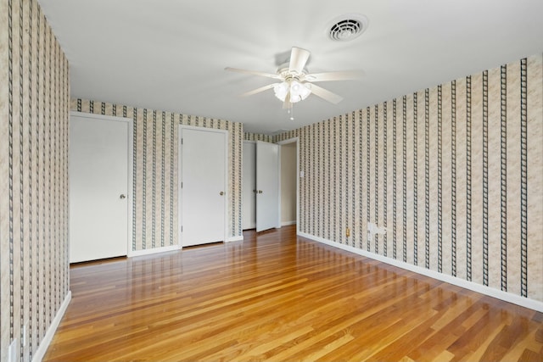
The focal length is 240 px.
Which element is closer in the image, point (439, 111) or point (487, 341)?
point (487, 341)

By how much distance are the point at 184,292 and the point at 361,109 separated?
11.0 feet

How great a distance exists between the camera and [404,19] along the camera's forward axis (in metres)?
1.66

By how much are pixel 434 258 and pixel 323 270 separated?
1282 mm

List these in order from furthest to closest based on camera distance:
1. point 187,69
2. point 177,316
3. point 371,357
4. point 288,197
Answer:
point 288,197
point 187,69
point 177,316
point 371,357

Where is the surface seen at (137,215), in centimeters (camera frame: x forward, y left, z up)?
(369, 202, -53)

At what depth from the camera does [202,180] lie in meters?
4.27

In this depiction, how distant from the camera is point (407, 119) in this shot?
3100 millimetres

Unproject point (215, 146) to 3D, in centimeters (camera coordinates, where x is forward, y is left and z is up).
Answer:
(439, 100, 63)

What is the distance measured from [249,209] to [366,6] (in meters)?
4.55

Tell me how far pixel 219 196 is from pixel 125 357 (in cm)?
301

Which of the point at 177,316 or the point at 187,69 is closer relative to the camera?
the point at 177,316

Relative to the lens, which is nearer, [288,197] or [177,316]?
[177,316]

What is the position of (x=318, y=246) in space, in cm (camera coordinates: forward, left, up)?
(417, -81, -112)

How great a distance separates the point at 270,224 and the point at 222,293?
10.5 ft

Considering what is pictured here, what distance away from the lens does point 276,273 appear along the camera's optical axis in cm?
296

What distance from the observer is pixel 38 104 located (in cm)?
155

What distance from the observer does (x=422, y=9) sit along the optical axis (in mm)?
1562

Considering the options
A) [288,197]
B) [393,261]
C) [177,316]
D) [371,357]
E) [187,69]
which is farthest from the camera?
[288,197]

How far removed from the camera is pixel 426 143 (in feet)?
9.55

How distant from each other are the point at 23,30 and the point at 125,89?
1.66 m

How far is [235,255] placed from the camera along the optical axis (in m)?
3.66

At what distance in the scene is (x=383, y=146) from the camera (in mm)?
3391
